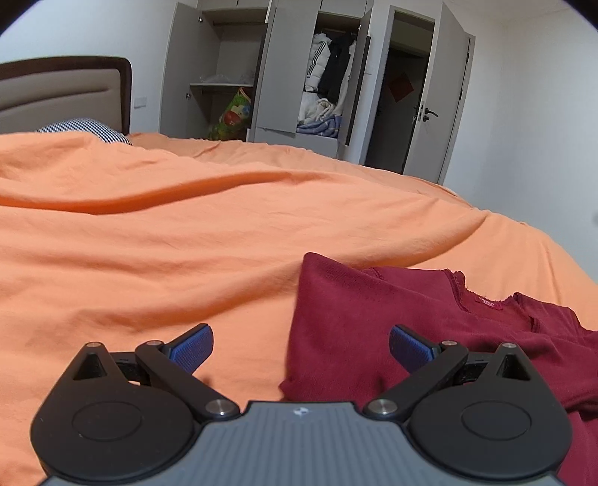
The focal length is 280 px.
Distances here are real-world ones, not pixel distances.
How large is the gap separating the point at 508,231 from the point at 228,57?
139.17 inches

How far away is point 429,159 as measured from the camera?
7.316 feet

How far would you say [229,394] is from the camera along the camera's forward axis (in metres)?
0.15

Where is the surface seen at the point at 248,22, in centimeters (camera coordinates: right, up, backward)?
(-58.3, 268.2, -229.0)

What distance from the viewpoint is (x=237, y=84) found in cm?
239.3

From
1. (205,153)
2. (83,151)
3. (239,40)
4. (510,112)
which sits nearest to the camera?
(83,151)

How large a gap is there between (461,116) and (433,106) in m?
0.71

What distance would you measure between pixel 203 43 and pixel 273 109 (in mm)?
1263

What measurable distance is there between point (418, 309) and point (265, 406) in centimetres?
19.2

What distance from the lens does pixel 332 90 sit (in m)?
2.38

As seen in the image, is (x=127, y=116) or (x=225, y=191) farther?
(x=127, y=116)

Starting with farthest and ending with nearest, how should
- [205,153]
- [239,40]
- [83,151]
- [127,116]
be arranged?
[239,40], [127,116], [205,153], [83,151]

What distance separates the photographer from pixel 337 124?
2.47 m

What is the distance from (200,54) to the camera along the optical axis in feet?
7.68

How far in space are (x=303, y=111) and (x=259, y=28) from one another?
4.510 ft

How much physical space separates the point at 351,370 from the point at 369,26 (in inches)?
115.80

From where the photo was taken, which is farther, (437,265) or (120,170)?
(120,170)

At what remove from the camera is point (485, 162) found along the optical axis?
231.5cm

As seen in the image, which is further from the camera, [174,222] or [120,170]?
[120,170]

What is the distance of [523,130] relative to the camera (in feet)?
5.40

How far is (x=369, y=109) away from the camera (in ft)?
7.72

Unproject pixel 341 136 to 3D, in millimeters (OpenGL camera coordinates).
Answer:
(392, 1145, -2449)

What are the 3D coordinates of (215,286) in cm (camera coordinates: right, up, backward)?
(-6.5, -2.2, -20.8)
